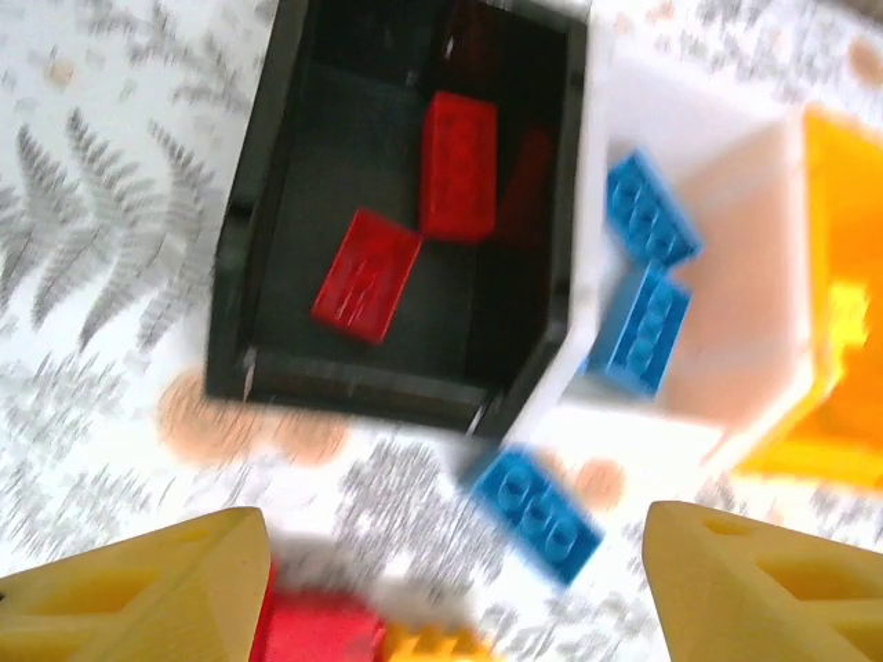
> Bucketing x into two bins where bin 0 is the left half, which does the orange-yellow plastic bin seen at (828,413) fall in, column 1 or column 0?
Column 1.
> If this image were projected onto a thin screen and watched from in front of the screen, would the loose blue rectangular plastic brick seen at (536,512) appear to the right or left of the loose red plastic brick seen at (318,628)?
Right.
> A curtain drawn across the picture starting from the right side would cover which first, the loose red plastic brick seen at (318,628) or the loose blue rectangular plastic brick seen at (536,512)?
The loose blue rectangular plastic brick.
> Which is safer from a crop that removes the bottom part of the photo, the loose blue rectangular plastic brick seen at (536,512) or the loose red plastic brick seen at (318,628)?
The loose blue rectangular plastic brick.
